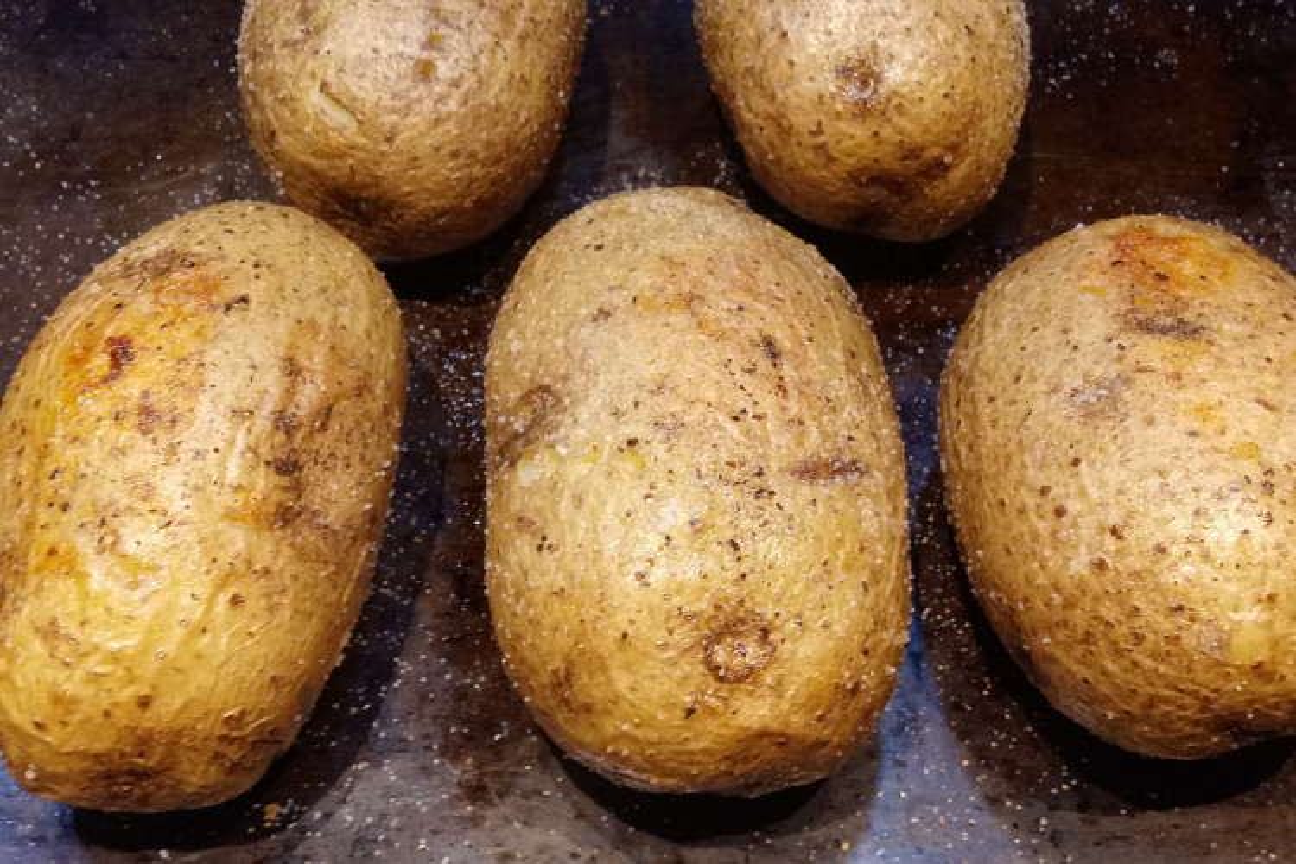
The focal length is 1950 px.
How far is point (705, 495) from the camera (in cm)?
32.7
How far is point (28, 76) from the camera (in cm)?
40.7
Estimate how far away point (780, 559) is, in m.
0.327
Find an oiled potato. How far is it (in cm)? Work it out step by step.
Position in the image: (693, 500)
Opposite edges: (652, 194), (735, 790)
Apparent size = sqrt((735 - 652)**2 + (790 - 194)**2) = 602 px
True size ~ 10.3 cm
Depth = focal length * true size / apparent size = 1950 * 10.3 / 602 = 33.4 cm
